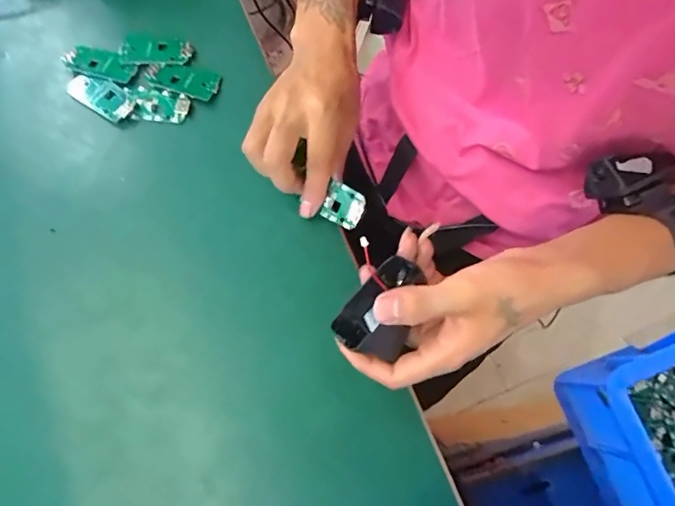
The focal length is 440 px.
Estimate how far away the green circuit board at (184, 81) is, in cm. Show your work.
Opposite edges: (147, 74), (215, 96)
Physical span: about 6.4 cm
Apparent span = sqrt((215 - 147)^2 + (96 - 74)^2) = 71 px
Distance = focal length * physical span / apparent span = 440 * 6.4 / 71 = 39.7 cm
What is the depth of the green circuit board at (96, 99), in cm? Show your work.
Opposite edges: (71, 79), (129, 117)
Physical span: about 6.1 cm
Apparent span = sqrt((129 - 71)^2 + (117 - 79)^2) = 69 px
Distance = focal length * physical span / apparent span = 440 * 6.1 / 69 = 38.9 cm
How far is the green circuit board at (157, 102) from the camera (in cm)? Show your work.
Opposite edges: (126, 92), (190, 99)
Physical span: about 5.7 cm
Apparent span = sqrt((190 - 126)^2 + (99 - 92)^2) = 64 px
Distance = focal length * physical span / apparent span = 440 * 5.7 / 64 = 39.2 cm
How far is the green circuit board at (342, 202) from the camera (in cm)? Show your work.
Opposite edges: (325, 197), (362, 215)
Physical span: about 3.2 cm
Apparent span = sqrt((362 - 325)^2 + (215 - 197)^2) = 41 px
Distance = focal length * physical span / apparent span = 440 * 3.2 / 41 = 34.3 cm
